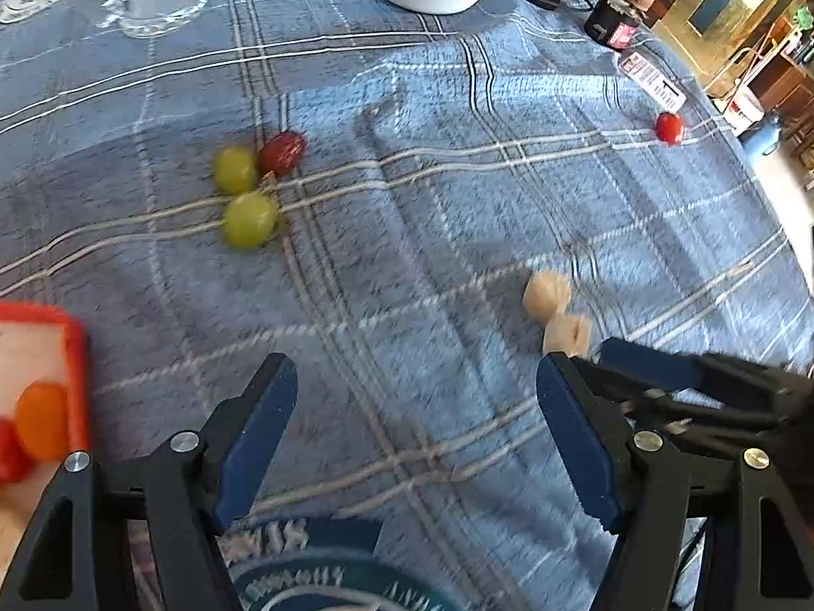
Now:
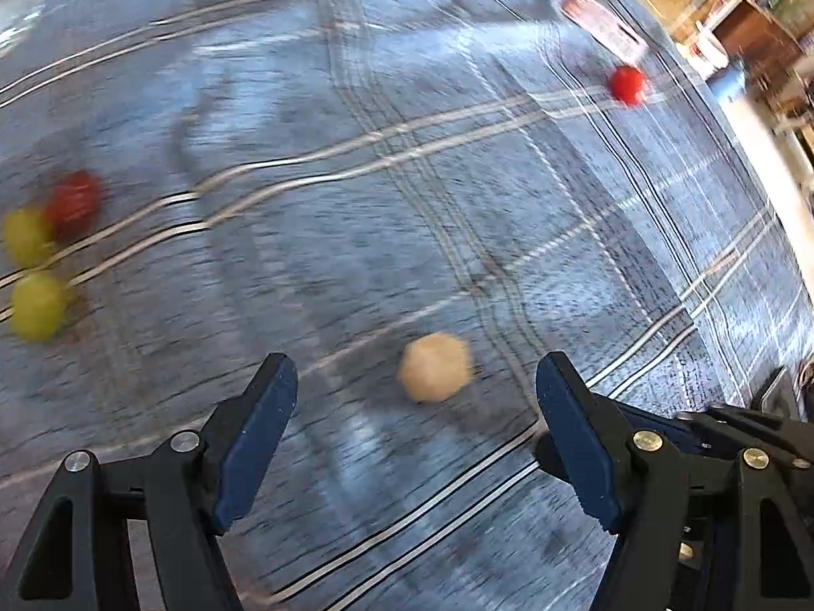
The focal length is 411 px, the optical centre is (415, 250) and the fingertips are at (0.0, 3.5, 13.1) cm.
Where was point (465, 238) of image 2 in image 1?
[560, 219]
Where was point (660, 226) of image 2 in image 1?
[691, 233]
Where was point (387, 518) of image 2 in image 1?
[510, 401]
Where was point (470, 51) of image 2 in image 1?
[557, 94]
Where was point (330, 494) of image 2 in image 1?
[473, 378]
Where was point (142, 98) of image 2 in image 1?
[336, 90]
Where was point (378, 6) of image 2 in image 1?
[496, 54]
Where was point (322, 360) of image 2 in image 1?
[472, 281]
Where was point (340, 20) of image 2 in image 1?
[473, 60]
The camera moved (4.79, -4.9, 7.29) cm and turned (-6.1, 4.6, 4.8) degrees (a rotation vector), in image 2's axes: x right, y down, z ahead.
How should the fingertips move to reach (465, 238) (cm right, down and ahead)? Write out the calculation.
In image 1: (560, 219)
Lens distortion: small
Without the rotation = (560, 219) rotated by (6.1, -4.6, -4.8) degrees = (521, 165)
Disparity in y = 165 - 238 = -73 px
Pixels from centre = 165 - 250 = -85 px
Depth = (focal length × move down - pixels from centre × move ahead) / disparity = (411 × (-4.9) - (-85) × 7.29) / (-73) = (-2013.9 - (-619.65)) / (-73) = -1394.25 / (-73) = 19.1 cm
Right of the camera = (x - centre x) × depth / focal length = (465 - 415) × 19.1 / 411 = 2.3 cm
Down from the camera = (y - centre y) × depth / focal length = (238 - 250) × 19.1 / 411 = -0.6 cm
Offset = (right, down, depth) - fingertips = (2.3, -0.6, 19.1) - (0.0, 3.5, 13.1) = (2.3, -4.1, 6.0) cm
Would closing now pinch that exact spot? no
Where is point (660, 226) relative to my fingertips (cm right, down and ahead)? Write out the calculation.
In image 1: (691, 233)
Lens distortion: too large to triangulate
Depth by eye ≈ 23.8 cm
Right of the camera ≈ 16.3 cm
Down from the camera ≈ -1.6 cm
Offset = (right, down, depth) - fingertips = (16.3, -1.6, 23.8) - (0.0, 3.5, 13.1) = (16.3, -5.1, 10.7) cm
Would closing now pinch that exact spot? no
